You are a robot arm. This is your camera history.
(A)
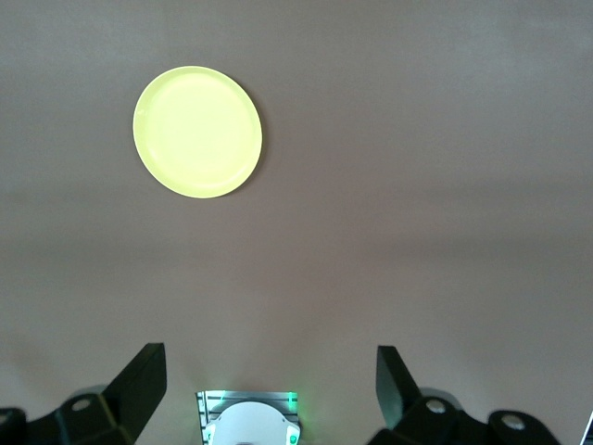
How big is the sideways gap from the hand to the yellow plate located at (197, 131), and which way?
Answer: 134 millimetres left
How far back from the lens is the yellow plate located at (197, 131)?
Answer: 527 millimetres
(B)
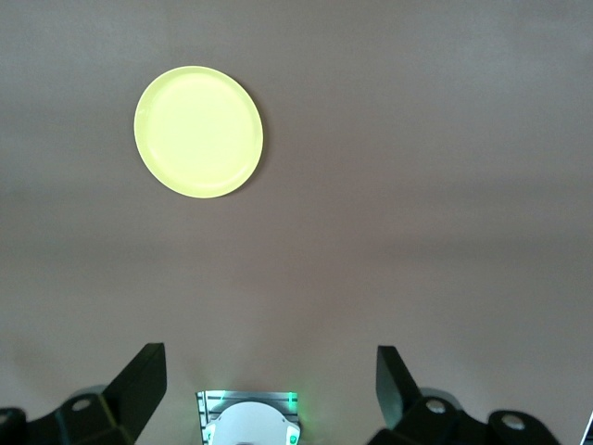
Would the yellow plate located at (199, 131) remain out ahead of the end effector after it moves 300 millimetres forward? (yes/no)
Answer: Yes
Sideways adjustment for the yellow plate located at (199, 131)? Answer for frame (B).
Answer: 132 millimetres left
